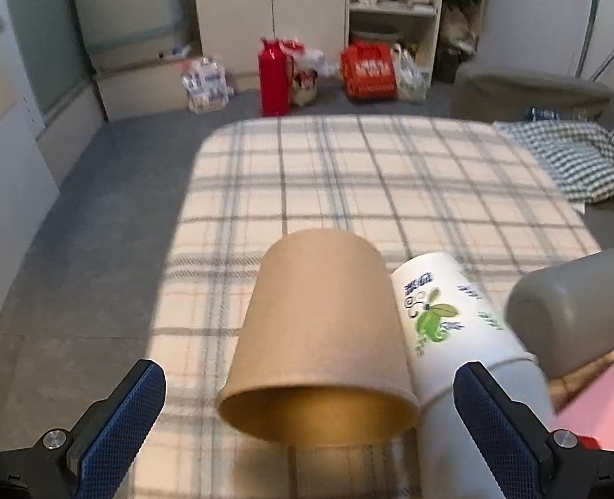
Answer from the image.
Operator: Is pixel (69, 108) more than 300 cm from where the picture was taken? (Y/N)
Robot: N
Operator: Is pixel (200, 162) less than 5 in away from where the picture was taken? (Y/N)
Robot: N
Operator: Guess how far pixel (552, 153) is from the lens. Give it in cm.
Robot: approximately 67.4 cm
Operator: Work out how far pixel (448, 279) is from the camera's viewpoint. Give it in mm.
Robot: approximately 175 mm
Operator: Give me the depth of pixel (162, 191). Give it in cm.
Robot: approximately 114.2 cm
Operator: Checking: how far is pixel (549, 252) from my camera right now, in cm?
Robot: approximately 25.9 cm
